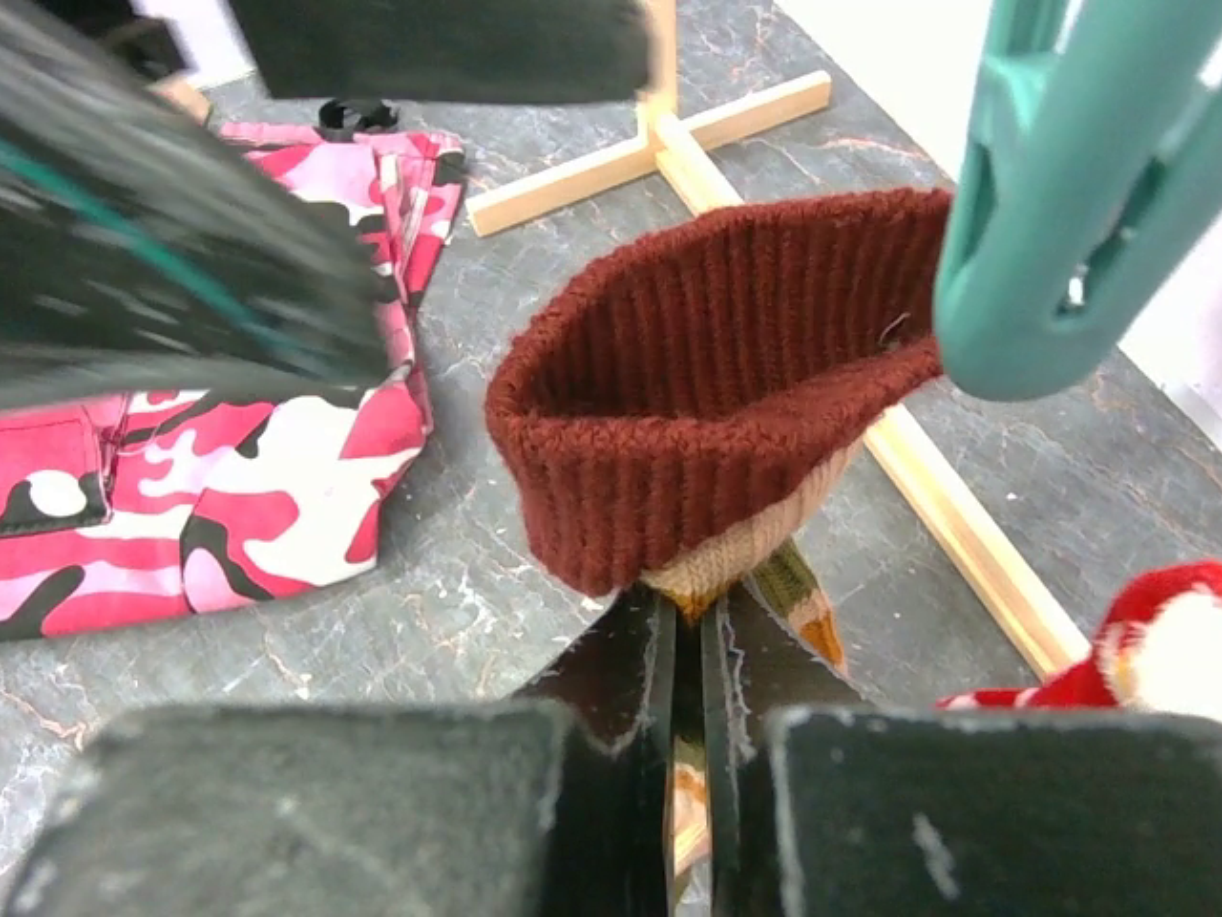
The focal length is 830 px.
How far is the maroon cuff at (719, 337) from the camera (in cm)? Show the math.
True size: about 3.7 cm
Opposite edges: (660, 231), (800, 481)
Apparent size = sqrt((800 - 660)^2 + (481 - 231)^2) = 287 px
Distance from the camera = focal length * true size / apparent size = 830 * 3.7 / 287 = 10.7 cm
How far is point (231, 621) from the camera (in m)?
0.412
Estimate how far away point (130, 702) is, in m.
0.393
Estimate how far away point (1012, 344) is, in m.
0.092
